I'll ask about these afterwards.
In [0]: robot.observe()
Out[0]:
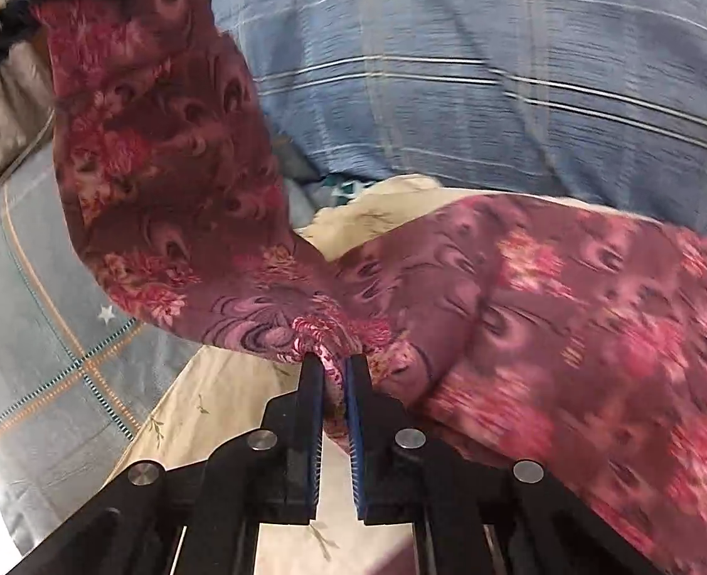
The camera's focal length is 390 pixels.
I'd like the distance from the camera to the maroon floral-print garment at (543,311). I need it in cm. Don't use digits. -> seventeen centimetres
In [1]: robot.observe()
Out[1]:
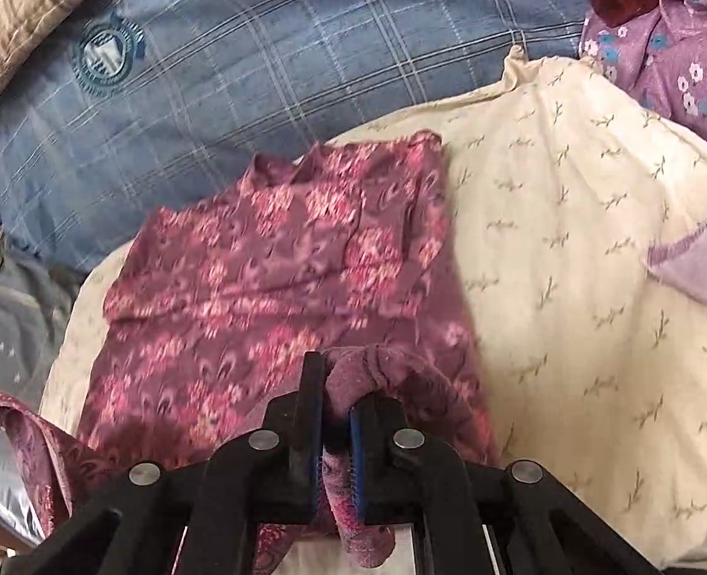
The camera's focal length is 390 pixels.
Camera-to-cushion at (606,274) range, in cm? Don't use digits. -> twenty-four centimetres
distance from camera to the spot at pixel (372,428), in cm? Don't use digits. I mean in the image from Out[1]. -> nine centimetres
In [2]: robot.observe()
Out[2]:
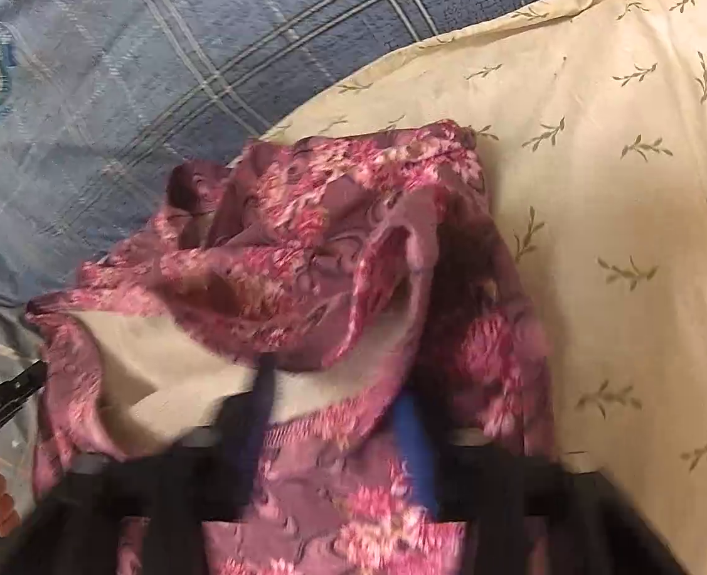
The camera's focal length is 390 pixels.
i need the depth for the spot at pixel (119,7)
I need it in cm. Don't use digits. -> twenty-one centimetres
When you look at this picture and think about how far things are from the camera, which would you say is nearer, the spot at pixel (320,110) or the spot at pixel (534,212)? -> the spot at pixel (534,212)
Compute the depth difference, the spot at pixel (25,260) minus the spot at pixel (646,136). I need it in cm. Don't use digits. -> thirty-two centimetres
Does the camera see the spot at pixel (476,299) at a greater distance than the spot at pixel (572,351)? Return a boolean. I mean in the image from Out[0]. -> true
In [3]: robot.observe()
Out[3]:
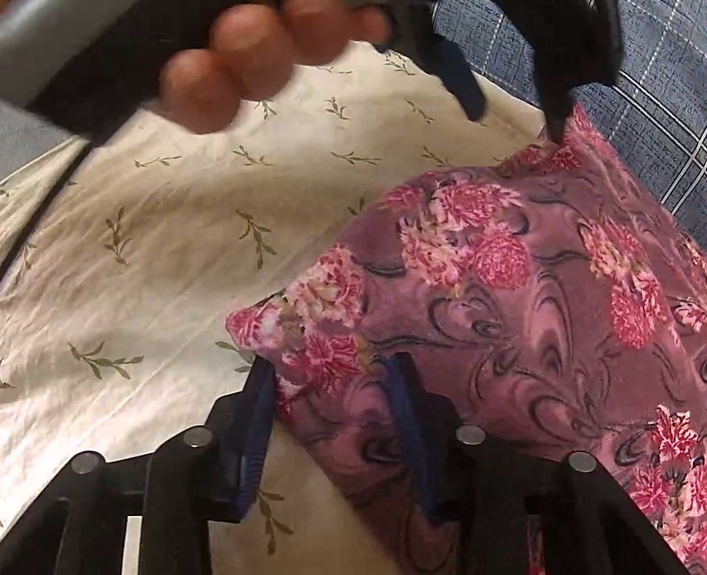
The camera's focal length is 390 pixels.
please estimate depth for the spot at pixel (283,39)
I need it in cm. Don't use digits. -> seven centimetres
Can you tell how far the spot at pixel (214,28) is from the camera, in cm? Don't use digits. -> seven centimetres
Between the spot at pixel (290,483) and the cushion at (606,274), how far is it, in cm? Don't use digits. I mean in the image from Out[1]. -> twenty-seven centimetres
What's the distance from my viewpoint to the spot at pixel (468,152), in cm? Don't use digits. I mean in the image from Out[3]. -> twenty-one centimetres
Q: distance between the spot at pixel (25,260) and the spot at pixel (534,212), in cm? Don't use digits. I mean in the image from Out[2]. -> sixty-seven centimetres
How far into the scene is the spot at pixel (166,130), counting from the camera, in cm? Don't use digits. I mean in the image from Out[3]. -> eighteen centimetres
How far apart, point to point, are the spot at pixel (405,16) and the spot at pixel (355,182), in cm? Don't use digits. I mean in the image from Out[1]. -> twenty-four centimetres
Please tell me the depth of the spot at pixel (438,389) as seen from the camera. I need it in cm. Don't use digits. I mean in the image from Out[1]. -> twelve centimetres
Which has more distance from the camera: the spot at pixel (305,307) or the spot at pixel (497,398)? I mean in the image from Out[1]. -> the spot at pixel (305,307)
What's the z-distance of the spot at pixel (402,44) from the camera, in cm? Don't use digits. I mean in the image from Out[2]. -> twenty-three centimetres
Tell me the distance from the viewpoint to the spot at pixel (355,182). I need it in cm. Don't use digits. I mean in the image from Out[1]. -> thirty-eight centimetres
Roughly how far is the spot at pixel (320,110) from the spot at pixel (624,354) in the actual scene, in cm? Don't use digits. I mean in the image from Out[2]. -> twenty-five centimetres
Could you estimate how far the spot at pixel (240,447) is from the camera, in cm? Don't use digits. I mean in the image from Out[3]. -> eight centimetres
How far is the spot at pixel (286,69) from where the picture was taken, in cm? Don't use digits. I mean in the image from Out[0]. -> thirty-four centimetres
